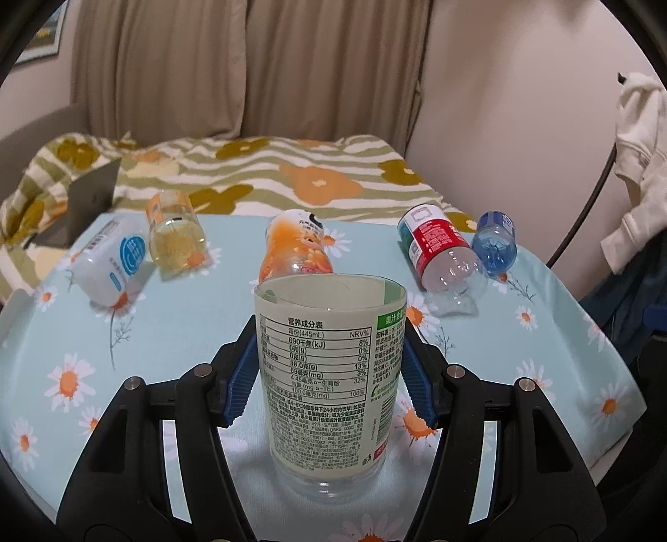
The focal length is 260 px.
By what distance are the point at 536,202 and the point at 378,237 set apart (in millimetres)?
661

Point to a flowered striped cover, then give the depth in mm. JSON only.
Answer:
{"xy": [291, 175], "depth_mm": 840}

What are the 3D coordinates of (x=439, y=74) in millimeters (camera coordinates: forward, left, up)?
(1002, -554, 930)

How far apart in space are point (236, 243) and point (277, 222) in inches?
3.12

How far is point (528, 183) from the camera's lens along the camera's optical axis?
63.1cm

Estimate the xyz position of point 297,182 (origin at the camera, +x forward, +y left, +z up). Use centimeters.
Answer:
(82.5, 11.5, 23.9)

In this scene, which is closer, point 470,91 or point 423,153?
point 470,91

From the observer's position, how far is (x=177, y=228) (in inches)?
8.01

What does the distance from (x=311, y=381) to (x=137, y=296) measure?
8.56 inches

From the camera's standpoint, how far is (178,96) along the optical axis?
1040mm

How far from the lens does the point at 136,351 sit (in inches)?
6.02

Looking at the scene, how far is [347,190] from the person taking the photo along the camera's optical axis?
84.5 centimetres

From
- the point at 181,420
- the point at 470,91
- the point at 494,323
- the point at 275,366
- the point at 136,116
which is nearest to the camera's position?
the point at 181,420

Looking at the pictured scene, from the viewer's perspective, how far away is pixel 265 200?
670mm

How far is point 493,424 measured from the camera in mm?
143

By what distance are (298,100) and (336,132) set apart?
0.322m

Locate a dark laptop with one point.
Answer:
(84, 200)

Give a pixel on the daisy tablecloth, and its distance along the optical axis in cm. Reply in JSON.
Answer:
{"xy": [124, 355], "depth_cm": 14.6}

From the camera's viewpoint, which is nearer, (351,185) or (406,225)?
(406,225)

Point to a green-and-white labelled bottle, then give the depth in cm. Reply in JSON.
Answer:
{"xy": [329, 375], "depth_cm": 7.4}

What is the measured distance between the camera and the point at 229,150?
105.7cm
